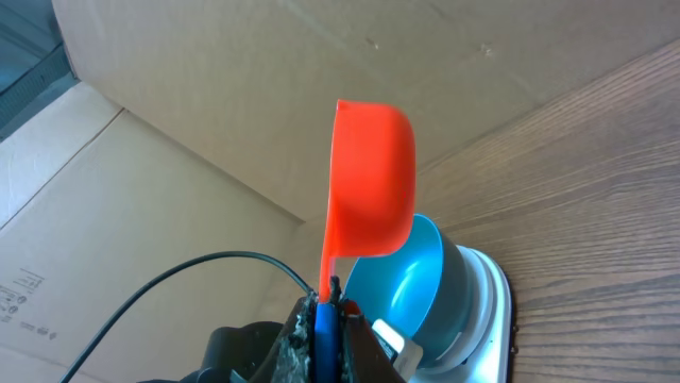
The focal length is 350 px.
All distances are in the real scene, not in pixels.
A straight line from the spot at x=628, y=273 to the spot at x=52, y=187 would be 112.2cm long.
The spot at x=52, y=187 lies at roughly 86.5cm from the camera.
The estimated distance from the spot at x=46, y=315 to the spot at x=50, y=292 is 5.2cm.
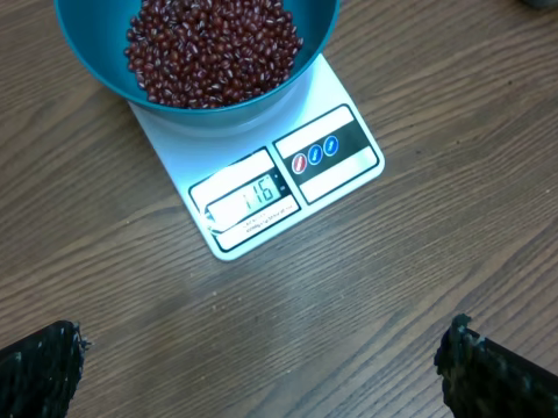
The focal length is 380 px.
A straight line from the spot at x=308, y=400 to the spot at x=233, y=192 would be 16.5cm long.
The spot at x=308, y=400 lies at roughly 27.9cm from the camera.
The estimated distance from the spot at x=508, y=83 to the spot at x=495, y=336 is 21.7cm.
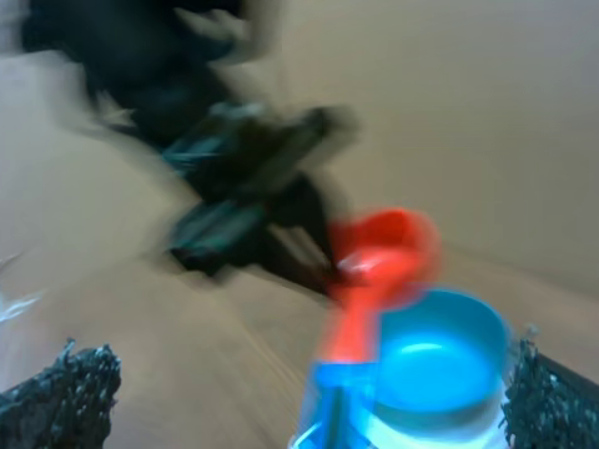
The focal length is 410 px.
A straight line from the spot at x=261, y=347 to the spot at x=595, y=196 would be 48.3cm long.
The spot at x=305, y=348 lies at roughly 56.7cm from the camera.
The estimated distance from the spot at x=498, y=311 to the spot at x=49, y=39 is 55.5cm.
